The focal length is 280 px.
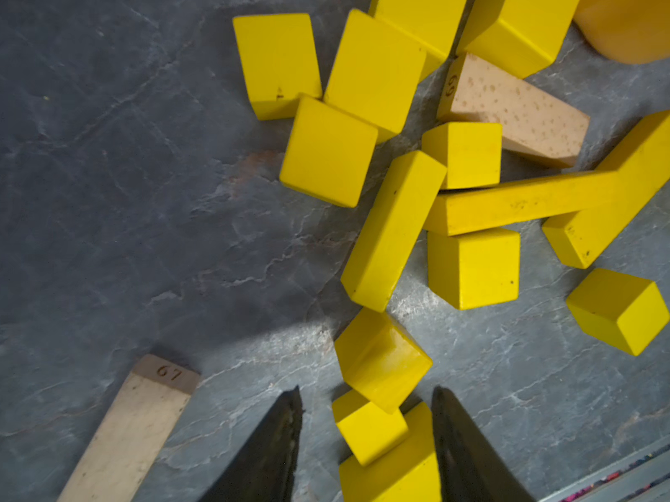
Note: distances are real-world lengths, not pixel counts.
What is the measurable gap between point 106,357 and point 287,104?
0.12 metres

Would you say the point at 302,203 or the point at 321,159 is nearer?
the point at 321,159

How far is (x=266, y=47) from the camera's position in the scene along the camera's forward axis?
94mm

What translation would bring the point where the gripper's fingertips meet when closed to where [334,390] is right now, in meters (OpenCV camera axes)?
(-0.008, 0.019, 0.054)

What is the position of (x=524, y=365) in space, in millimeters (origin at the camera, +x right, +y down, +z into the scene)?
(120, 67, 167)

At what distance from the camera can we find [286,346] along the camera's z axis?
5.58 inches

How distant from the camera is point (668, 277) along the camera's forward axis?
0.572 feet

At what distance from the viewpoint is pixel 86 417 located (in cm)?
13.4

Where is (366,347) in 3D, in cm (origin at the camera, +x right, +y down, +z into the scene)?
(1.4, 3.8, 11.7)

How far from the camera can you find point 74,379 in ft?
0.43

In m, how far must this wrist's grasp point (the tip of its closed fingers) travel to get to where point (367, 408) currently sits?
0.05

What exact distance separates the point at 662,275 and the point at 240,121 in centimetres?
27.6

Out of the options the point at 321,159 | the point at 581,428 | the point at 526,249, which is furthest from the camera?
the point at 581,428

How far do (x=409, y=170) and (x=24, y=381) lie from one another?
0.17 m

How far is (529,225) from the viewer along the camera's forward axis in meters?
0.15

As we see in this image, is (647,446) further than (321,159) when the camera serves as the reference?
Yes

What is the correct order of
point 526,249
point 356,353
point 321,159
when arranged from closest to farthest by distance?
point 321,159
point 356,353
point 526,249

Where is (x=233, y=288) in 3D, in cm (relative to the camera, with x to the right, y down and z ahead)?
(-4.5, 1.6, 13.3)

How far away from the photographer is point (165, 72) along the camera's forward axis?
4.50 inches

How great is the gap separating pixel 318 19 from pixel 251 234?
0.09 m

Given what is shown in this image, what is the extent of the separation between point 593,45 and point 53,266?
263mm

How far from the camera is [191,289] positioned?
5.14 inches

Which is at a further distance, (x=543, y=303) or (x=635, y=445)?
(x=635, y=445)

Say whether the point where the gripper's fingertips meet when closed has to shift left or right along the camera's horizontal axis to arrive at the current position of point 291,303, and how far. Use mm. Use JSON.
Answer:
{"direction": "left", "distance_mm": 29}

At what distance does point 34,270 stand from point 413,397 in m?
0.18

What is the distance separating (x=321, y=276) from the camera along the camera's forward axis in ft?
0.45

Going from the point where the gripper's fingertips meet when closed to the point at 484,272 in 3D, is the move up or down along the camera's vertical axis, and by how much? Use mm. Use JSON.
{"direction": "up", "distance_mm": 41}
